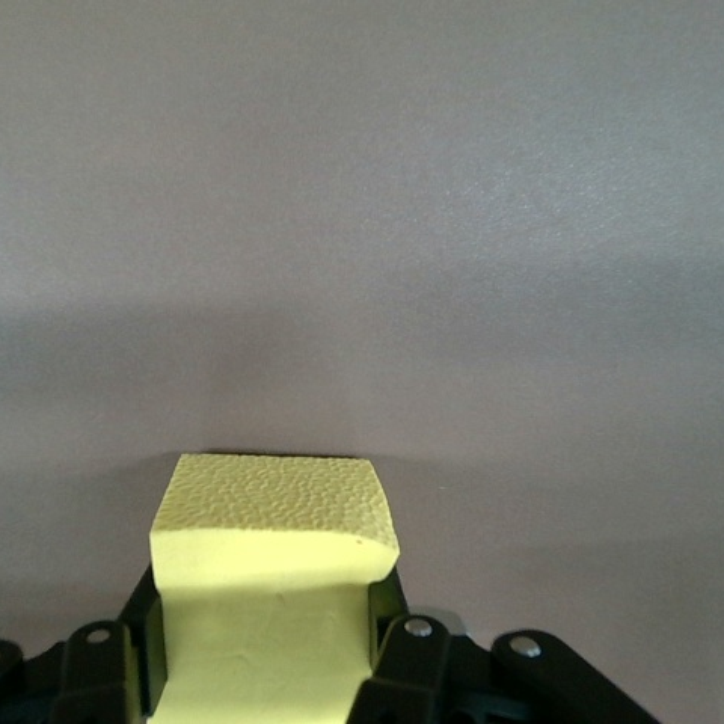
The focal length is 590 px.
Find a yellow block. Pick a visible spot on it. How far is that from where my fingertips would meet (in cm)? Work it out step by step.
Where the fingertips would meet: at (272, 577), depth ≈ 16.4 cm
Yellow block: at (269, 546), depth ≈ 13.4 cm
Forward = object depth - fingertip depth = 13.4 - 16.4 = -3.0 cm
Right of the fingertips ≈ 0.1 cm
Down from the fingertips ≈ -1.8 cm
Distance = sqrt(forward^2 + right^2 + down^2) = sqrt((-3.0)^2 + 0.1^2 + (-1.8)^2) = 3.5 cm
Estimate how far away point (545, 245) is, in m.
0.189
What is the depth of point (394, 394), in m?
0.195
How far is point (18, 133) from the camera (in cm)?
18.0
